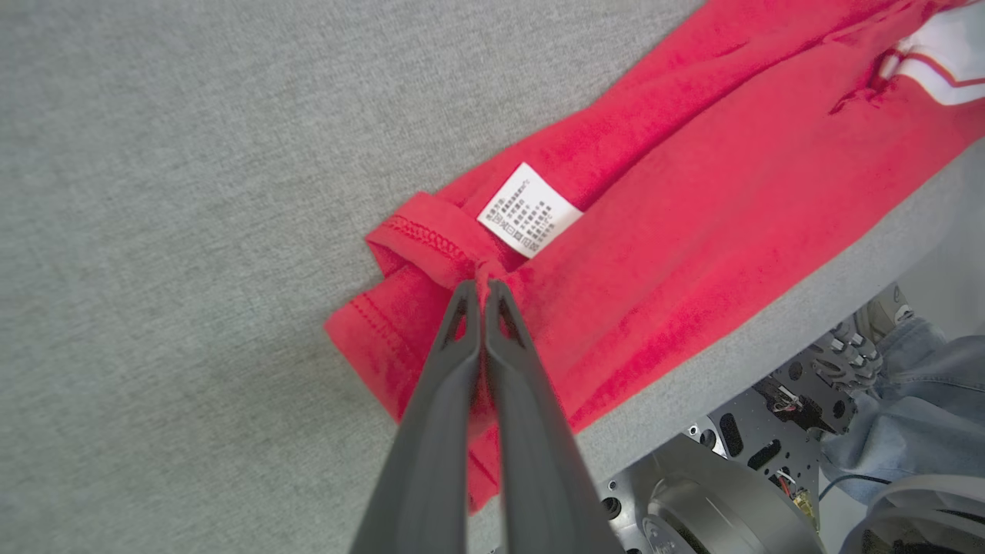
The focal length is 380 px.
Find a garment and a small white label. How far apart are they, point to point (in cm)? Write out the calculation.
Garment: pixel (743, 129), depth ≈ 15.5 cm
Small white label: pixel (528, 214), depth ≈ 14.4 cm
Offset in the image plane ≈ 9.7 cm
Depth offset = 15.5 − 14.4 = 1.1 cm
Straight-line distance = √(offset in the image plane² + depth offset²) = √(9.7² + 1.1²) = 9.8 cm
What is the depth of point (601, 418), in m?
0.168
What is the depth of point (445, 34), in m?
0.142
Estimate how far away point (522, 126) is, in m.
0.151
